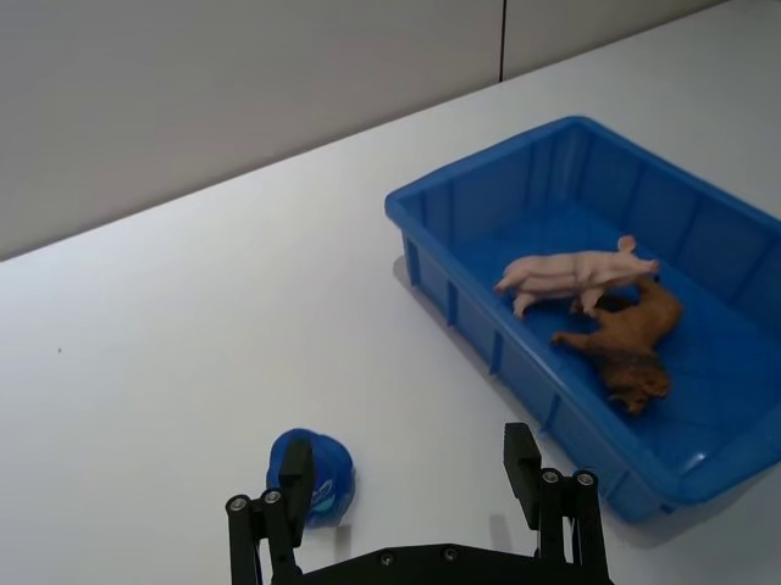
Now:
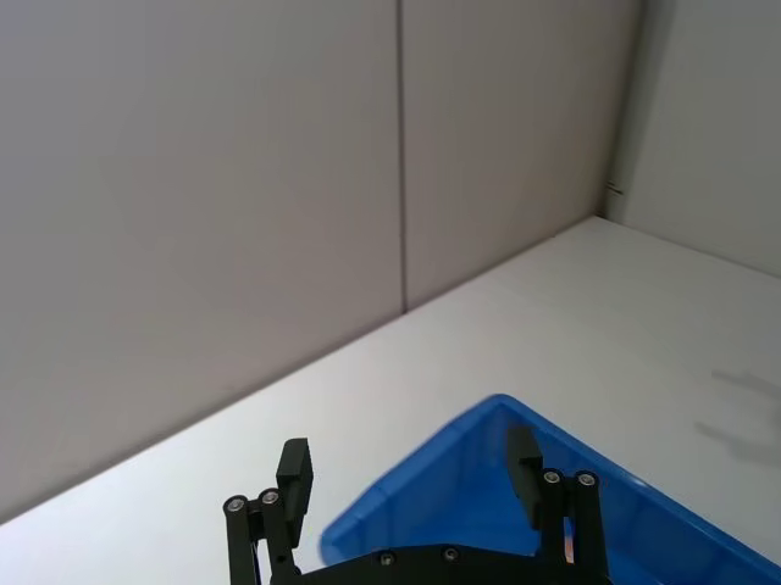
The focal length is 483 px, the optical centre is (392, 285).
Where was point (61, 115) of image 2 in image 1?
out of view
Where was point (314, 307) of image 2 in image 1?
[405, 56]
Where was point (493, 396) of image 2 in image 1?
[570, 117]
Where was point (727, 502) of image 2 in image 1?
out of view
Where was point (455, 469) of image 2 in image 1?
[521, 182]
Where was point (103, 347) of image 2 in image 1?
[215, 59]
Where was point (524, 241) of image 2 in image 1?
[647, 19]
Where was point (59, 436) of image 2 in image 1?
[185, 140]
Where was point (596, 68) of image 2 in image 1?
out of view
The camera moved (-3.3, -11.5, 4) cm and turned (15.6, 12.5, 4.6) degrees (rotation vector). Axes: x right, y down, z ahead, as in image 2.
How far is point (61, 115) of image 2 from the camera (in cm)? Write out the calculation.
Match in image 1: out of view, so can't triangulate
Estimated depth ≈ 29.2 cm
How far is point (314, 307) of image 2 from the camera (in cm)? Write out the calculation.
Match in image 1: (405, 56)
Lens distortion: small
With the camera's turn undone = (405, 56) rotated by (-15.6, -12.5, -4.6) degrees = (289, 203)
Disparity in y = 203 − 307 = -104 px
Pixels from centre = 203 − 285 = -82 px
Depth = (focal length × move down − pixels from centre × move ahead) / disparity = (483 × (-11.5) − (-82) × 4) / (-104) = (-5554.5 − (-328)) / (-104) = -5226.5 / (-104) = 50.3 cm
